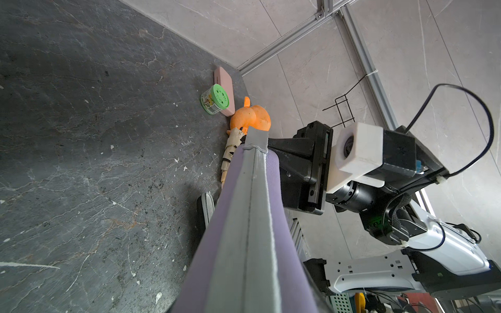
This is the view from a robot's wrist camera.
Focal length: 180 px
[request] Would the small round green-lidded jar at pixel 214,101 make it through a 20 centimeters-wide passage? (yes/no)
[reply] Yes.
